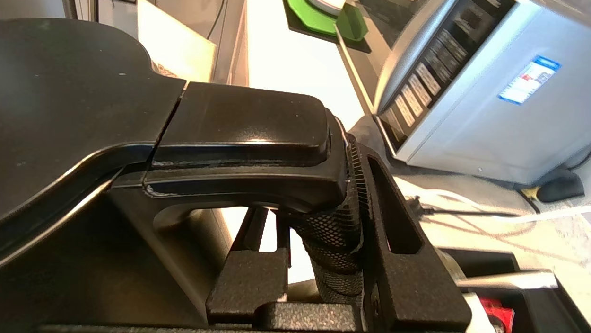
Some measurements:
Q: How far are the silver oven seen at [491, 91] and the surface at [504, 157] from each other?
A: approximately 17.8 centimeters
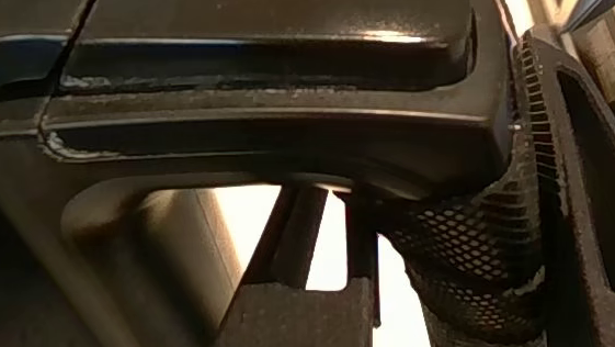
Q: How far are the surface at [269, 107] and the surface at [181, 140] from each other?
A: approximately 1.0 centimeters
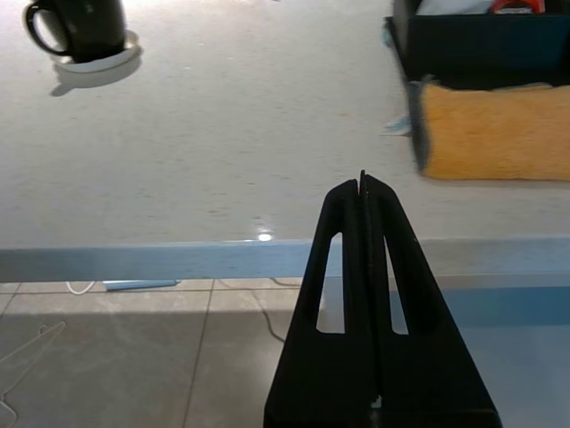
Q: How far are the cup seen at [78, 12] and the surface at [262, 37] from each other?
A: approximately 20.8 centimeters
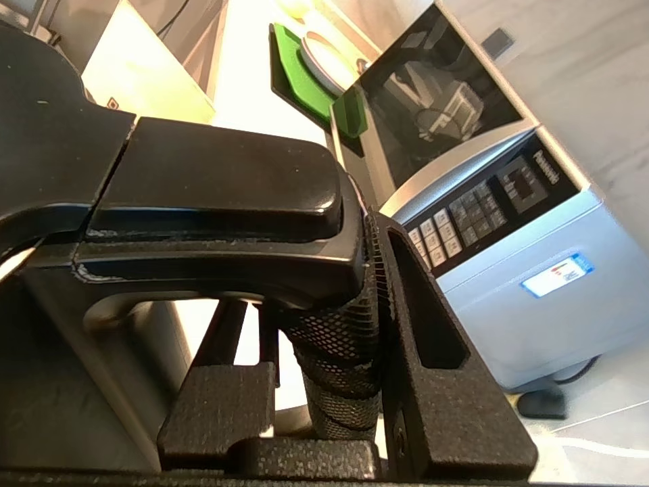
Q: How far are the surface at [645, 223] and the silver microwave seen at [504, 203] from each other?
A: approximately 42.5 centimeters
